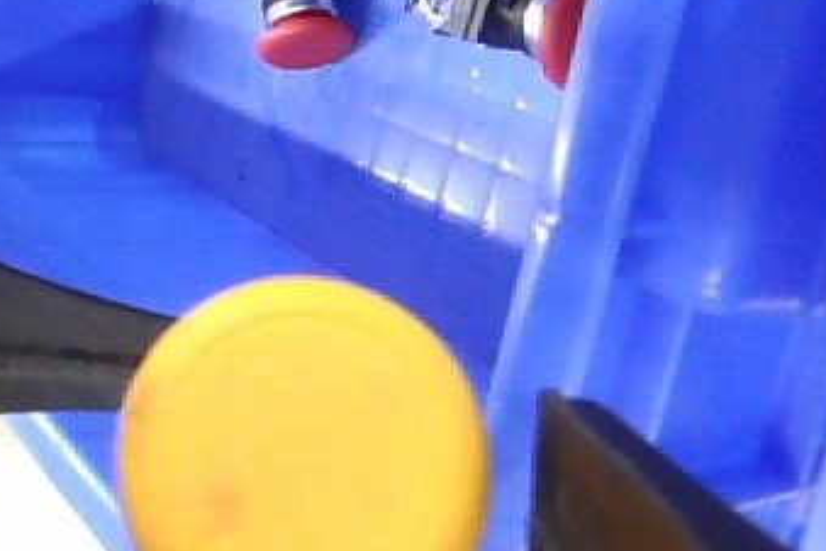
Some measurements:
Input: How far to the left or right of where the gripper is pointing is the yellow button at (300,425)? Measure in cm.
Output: Right 0.5 cm
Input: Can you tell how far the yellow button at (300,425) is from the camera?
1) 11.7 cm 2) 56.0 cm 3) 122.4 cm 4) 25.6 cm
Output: 1
